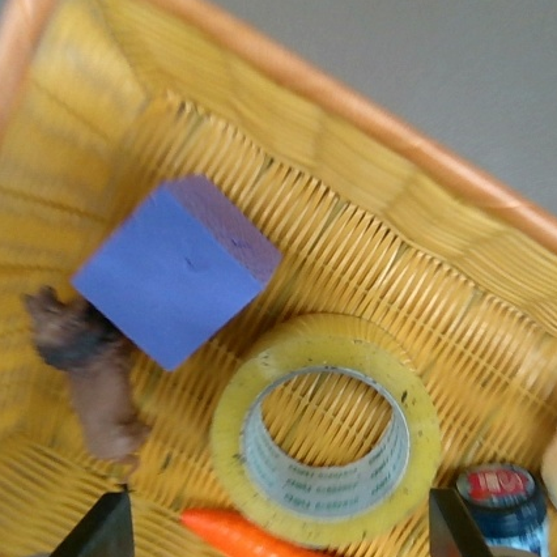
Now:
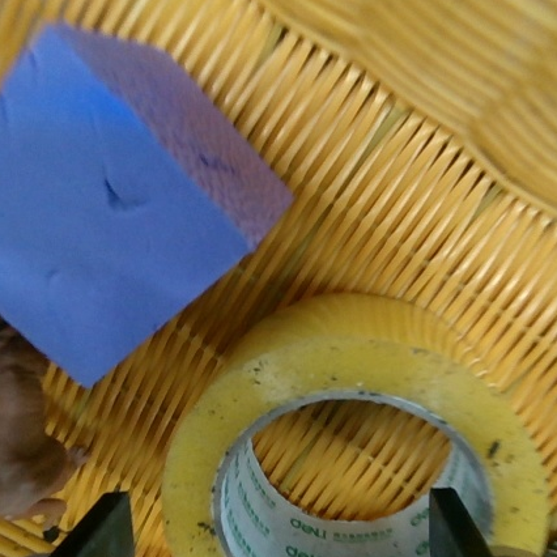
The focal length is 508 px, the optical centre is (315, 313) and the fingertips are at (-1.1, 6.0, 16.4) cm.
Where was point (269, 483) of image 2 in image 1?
[274, 443]
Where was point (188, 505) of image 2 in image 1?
[227, 444]
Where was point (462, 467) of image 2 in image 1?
[396, 419]
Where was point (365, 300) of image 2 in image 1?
[329, 316]
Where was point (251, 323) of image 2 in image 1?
[258, 335]
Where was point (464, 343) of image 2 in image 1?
[395, 341]
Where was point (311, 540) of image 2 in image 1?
[304, 477]
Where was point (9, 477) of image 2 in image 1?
[116, 434]
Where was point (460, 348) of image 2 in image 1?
[392, 344]
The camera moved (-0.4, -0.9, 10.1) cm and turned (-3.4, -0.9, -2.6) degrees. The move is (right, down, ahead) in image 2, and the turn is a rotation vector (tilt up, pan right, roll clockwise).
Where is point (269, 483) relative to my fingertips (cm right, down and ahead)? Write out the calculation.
Match in image 1: (274, 443)
Lens distortion: small
Without the rotation = (274, 443) rotated by (3.4, 0.9, 2.6) degrees = (277, 409)
Shift in y = 409 - 483 = -74 px
Pixels from centre = 409 - 313 = 96 px
Depth = (focal length * move down - pixels from centre * move ahead) / shift = (508 * (-0.9) - 96 * 10.1) / (-74) = (-457.2 - 969.6) / (-74) = -1426.8 / (-74) = 19.3 cm
Right of the camera = (x - centre x) * depth / focal length = (269 - 315) * 19.3 / 508 = -1.7 cm
Down from the camera = (y - centre y) * depth / focal length = (483 - 313) * 19.3 / 508 = 6.5 cm
From the fingertips = (right, down, depth) - fingertips = (-1.7, 6.5, 19.3) - (-1.1, 6.0, 16.4) = (-0.6, 0.5, 2.9) cm
Between the fingers? no
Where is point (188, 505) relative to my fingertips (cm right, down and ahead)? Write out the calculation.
Match in image 1: (227, 444)
Lens distortion: small
Without the rotation = (227, 444) rotated by (3.4, 0.9, 2.6) degrees = (231, 408)
Shift in y = 408 - 505 = -97 px
Pixels from centre = 408 - 313 = 95 px
Depth = (focal length * move down - pixels from centre * move ahead) / shift = (508 * (-0.9) - 95 * 10.1) / (-97) = (-457.2 - 959.5) / (-97) = -1416.7 / (-97) = 14.6 cm
Right of the camera = (x - centre x) * depth / focal length = (188 - 315) * 14.6 / 508 = -3.6 cm
Down from the camera = (y - centre y) * depth / focal length = (505 - 313) * 14.6 / 508 = 5.5 cm
From the fingertips = (right, down, depth) - fingertips = (-3.6, 5.5, 14.6) - (-1.1, 6.0, 16.4) = (-2.5, -0.5, -1.8) cm
Between the fingers? maybe
